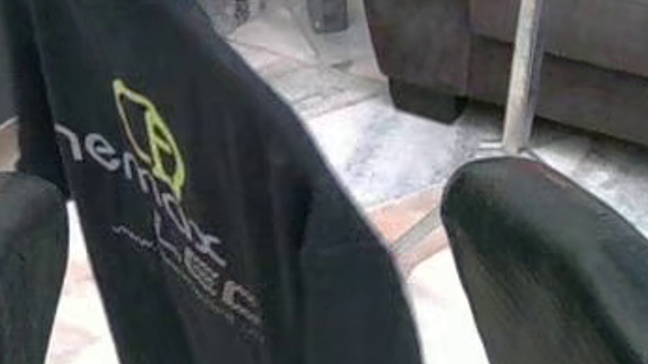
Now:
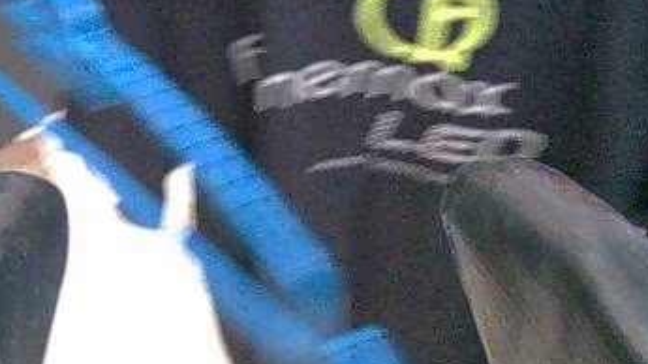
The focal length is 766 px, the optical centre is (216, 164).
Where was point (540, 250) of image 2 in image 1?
on the gripper
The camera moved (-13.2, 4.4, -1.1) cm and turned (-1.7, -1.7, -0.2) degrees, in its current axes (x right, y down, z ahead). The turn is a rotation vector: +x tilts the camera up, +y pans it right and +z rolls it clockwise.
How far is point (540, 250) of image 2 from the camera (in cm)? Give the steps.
Same point in image 1: it moves with the camera, so can't triangulate
Depth ≈ 8.0 cm
